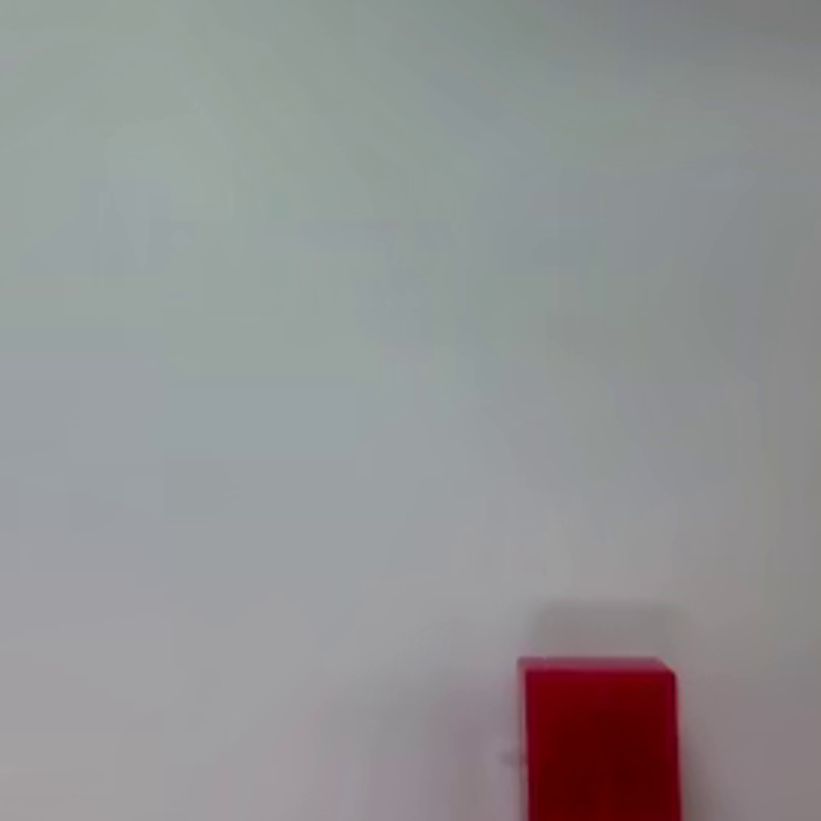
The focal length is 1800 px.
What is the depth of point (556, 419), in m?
0.213
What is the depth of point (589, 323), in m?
0.217
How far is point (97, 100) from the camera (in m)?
0.234
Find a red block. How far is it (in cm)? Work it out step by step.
Position in the image: (598, 718)
Edge pixels: (526, 759), (676, 759)
Size in the image = 676 - 526 = 150 px
Physical size ≈ 1.6 cm
Distance from the camera = focal length * physical size / size in the image = 1800 * 1.6 / 150 = 19.2 cm
